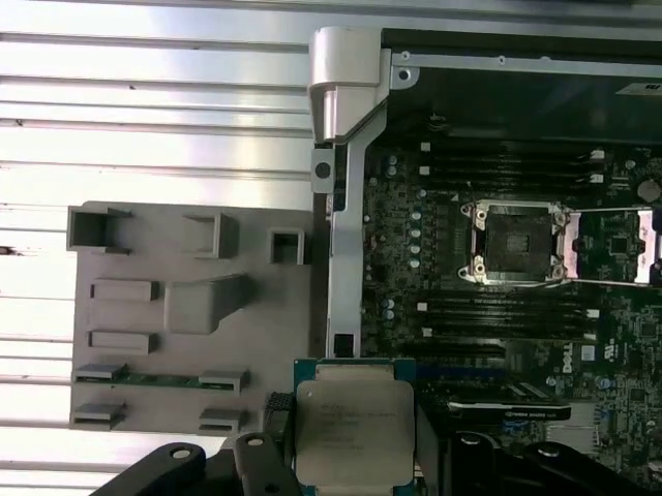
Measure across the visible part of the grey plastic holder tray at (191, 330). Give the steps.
Real size ≈ 21.3 cm
Edge pixels: (76, 317), (308, 323)
Size in pixels = √((308 - 76)² + (323 - 317)²) = 232 px
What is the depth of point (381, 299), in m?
0.36
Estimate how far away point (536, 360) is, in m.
0.36
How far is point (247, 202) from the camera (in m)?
0.38
